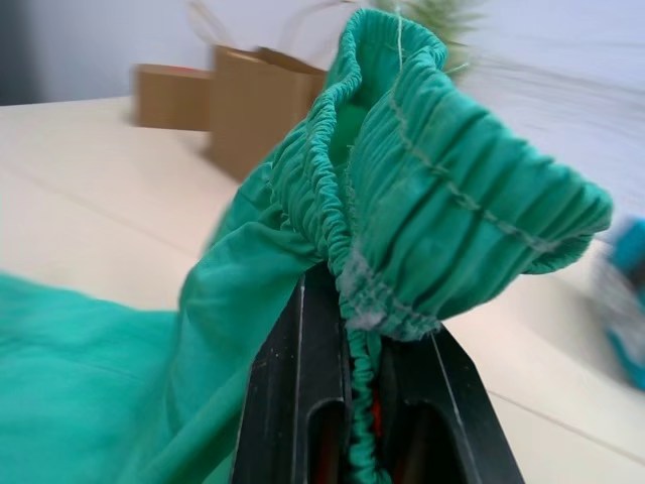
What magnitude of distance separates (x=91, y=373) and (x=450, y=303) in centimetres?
23.2

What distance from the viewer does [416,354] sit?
6.2 cm

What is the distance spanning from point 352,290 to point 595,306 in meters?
0.438

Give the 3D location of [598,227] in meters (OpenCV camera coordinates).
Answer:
(0.043, -0.002, 0.060)

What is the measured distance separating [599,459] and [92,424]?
0.303 metres

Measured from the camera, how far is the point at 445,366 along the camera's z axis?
0.061 metres

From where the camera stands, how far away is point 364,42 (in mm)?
102

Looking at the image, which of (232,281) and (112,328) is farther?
(112,328)

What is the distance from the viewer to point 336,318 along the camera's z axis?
0.214 feet

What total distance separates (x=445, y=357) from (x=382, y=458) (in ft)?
0.061

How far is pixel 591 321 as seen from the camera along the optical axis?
378 mm

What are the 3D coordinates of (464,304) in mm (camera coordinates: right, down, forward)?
(22, 10, 62)

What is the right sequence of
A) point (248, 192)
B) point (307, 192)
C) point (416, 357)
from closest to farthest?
point (416, 357) → point (307, 192) → point (248, 192)

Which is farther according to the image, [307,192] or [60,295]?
[60,295]

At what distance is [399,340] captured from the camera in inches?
2.52

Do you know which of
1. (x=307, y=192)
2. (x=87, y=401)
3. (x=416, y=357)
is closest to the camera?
(x=416, y=357)

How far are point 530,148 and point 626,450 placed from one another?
306mm

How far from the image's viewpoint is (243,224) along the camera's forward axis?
0.129m

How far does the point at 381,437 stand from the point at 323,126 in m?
0.063

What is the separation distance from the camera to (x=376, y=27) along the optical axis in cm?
10.1

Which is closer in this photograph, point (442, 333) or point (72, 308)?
point (442, 333)

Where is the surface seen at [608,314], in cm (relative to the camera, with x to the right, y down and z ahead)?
(28.7, 7.6, 39.2)

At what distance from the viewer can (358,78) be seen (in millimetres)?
97
